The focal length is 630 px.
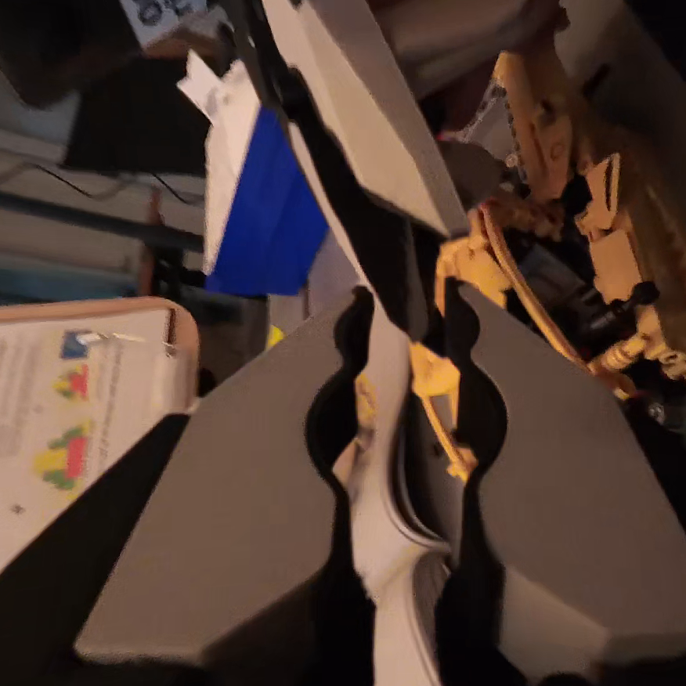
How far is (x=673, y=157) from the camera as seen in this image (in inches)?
8.75

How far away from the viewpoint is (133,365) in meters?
0.582

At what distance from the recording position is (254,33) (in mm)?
200

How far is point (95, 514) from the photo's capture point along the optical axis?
0.082 meters

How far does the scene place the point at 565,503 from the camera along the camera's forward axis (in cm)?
7.7

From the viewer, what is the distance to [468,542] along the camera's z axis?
2.96 inches

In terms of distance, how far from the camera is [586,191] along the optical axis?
0.718 feet

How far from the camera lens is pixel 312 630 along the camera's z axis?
0.233 feet
